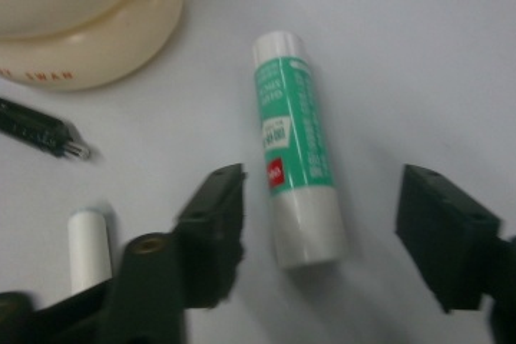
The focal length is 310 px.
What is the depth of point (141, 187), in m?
0.134
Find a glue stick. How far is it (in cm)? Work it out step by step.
Position in the image: (295, 144)
Edges: (264, 153), (325, 143)
Span in pixels = √((325 − 264)² + (153 − 143)²) = 62 px
Real span ≈ 2.4 cm
Distance = focal length × real span ÷ span in pixels = 310 × 2.4 ÷ 62 = 12.0 cm
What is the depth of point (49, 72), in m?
0.126
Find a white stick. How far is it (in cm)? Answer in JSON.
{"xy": [88, 248], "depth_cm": 11.7}
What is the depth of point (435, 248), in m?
0.078
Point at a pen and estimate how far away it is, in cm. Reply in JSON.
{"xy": [33, 129], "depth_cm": 13.4}
